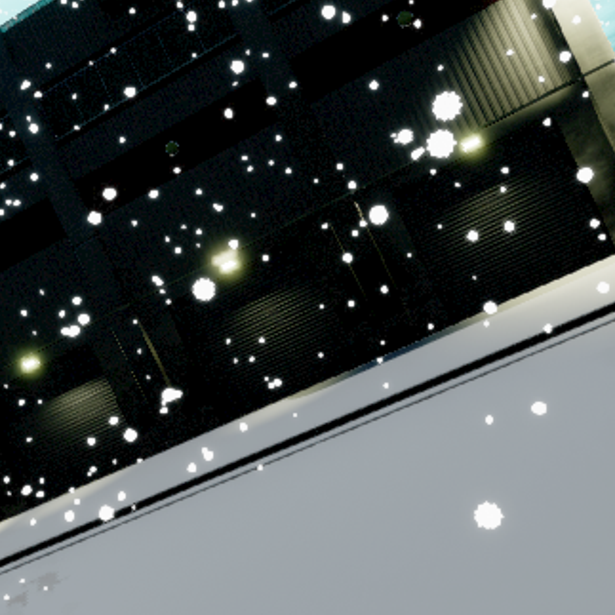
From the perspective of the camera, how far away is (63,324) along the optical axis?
20326 mm

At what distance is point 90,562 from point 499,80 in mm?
16344

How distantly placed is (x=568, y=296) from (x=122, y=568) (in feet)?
38.5

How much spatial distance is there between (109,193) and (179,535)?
7566 mm

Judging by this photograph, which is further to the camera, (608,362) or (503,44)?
(503,44)

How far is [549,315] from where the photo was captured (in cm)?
1421

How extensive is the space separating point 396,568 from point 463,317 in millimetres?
12850

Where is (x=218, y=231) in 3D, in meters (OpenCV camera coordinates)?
(-2.92, -2.45, 19.29)

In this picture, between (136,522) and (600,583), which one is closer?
(600,583)

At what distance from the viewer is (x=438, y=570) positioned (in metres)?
6.52

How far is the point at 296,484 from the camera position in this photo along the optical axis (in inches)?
449

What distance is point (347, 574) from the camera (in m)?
7.30

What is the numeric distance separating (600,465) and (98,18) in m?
19.1

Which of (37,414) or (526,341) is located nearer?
(526,341)

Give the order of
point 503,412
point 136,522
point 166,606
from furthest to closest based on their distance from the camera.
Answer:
1. point 136,522
2. point 503,412
3. point 166,606

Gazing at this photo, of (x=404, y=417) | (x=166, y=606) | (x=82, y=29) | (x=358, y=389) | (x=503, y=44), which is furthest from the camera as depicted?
(x=82, y=29)

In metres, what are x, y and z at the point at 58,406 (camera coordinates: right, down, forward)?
(-8.88, 3.49, 21.07)

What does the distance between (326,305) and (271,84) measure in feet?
23.0

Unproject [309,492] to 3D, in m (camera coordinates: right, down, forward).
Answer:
(-0.01, 3.21, 10.68)

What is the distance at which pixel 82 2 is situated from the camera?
19051 mm

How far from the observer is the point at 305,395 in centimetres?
1834

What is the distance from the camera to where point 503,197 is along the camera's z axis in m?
18.4

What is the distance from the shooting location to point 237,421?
19260mm
